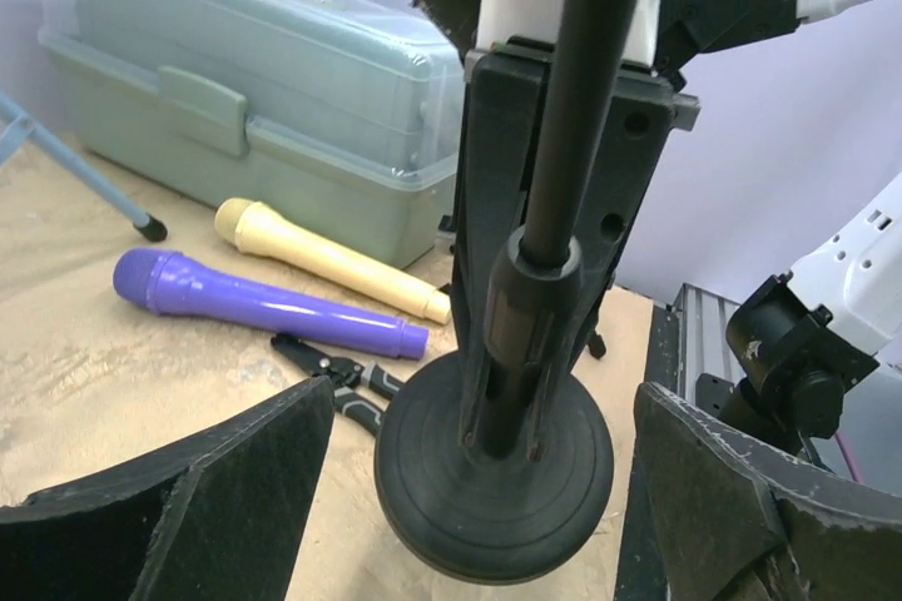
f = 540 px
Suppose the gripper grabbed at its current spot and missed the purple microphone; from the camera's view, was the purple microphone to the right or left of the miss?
Left.
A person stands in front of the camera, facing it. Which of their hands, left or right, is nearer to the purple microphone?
Right.
